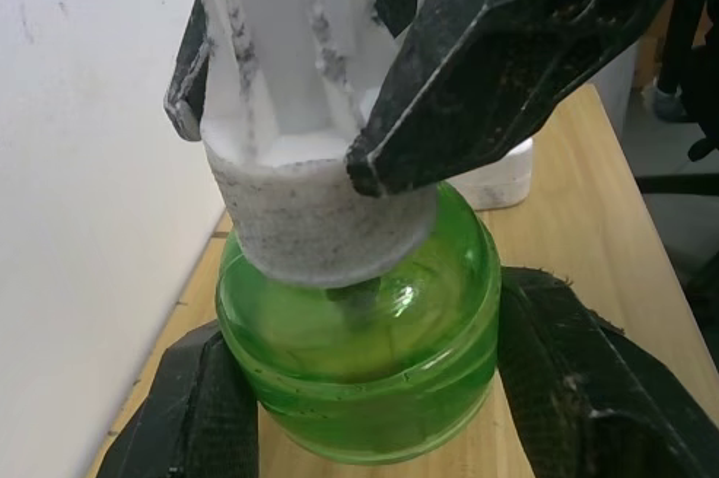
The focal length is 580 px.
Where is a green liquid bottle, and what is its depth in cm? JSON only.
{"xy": [372, 369], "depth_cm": 7.3}
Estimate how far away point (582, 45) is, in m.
0.065
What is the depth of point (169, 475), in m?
0.061
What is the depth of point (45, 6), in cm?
27.0
